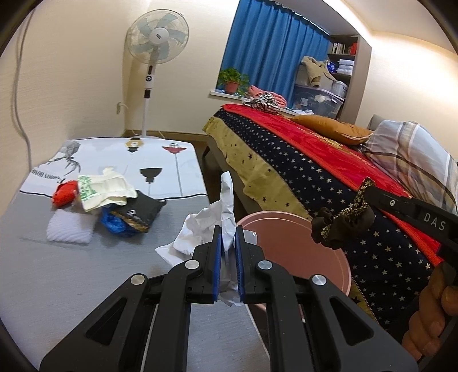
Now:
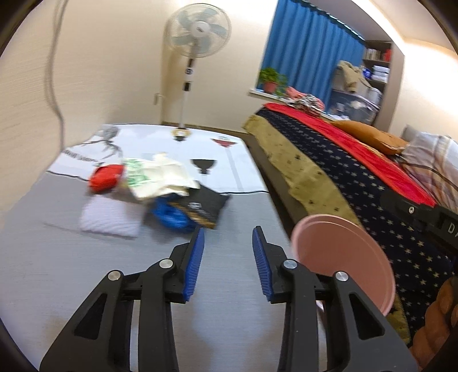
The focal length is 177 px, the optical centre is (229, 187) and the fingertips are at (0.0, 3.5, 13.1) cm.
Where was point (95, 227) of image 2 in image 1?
[58, 237]
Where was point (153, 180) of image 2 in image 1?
[99, 193]
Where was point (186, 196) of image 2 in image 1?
[124, 205]
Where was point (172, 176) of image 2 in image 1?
[116, 188]
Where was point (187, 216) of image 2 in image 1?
[125, 222]
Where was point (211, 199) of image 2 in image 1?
[150, 205]
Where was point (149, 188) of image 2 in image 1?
[94, 200]
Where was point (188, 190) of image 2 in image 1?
[127, 200]
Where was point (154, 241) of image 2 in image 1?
[103, 246]
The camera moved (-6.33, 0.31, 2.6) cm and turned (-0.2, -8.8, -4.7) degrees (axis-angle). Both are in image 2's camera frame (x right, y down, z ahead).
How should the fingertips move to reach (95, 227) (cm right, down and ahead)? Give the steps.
Match in image 1: (58, 237)
Lens distortion: too large to triangulate
Depth: about 17.5 cm
Right of the camera: about -17.1 cm
Down from the camera: about 5.2 cm
Offset = (right, down, depth) - fingertips = (-17.1, 5.2, 17.5) - (0.0, 3.5, 13.1) = (-17.1, 1.7, 4.4) cm
If I closed now, would that point be between the fingertips? no
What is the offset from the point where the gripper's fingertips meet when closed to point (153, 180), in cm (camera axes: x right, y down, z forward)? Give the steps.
Match in image 1: (99, 193)
Lens distortion: too large to triangulate
Depth: about 22.9 cm
Right of the camera: about -10.5 cm
Down from the camera: about -0.9 cm
Offset = (right, down, depth) - fingertips = (-10.5, -0.9, 22.9) - (0.0, 3.5, 13.1) = (-10.5, -4.4, 9.8) cm
If I closed now, would that point be between the fingertips? no
